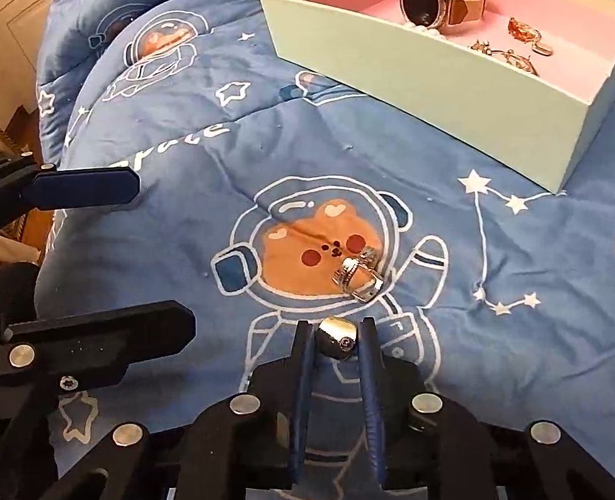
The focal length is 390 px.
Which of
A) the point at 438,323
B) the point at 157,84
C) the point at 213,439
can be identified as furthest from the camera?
the point at 157,84

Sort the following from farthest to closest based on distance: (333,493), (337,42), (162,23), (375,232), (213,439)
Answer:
1. (162,23)
2. (337,42)
3. (375,232)
4. (333,493)
5. (213,439)

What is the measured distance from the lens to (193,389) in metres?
0.121

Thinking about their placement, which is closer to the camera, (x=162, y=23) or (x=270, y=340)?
(x=270, y=340)

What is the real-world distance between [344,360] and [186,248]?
0.081 metres

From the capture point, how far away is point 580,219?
127 mm

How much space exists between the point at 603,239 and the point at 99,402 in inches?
8.01

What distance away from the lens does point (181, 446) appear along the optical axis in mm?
74

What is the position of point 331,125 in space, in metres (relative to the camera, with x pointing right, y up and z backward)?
(0.012, 0.062, -0.186)

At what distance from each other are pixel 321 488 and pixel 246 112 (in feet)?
0.604

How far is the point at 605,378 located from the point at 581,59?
0.203 meters

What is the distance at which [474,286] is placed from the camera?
0.125m

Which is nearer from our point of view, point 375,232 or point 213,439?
point 213,439

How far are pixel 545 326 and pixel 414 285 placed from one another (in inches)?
1.92

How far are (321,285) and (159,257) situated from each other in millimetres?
72

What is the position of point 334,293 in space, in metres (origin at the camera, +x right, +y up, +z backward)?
(0.010, -0.015, -0.135)

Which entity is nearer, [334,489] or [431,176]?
[334,489]

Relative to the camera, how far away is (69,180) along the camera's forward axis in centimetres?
15.3

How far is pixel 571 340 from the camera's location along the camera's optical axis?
105 millimetres

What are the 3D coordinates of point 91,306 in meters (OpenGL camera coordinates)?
(-0.094, -0.025, -0.148)

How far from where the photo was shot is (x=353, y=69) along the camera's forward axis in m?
0.188

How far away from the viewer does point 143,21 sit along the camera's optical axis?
27.6 cm

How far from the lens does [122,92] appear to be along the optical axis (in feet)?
0.798
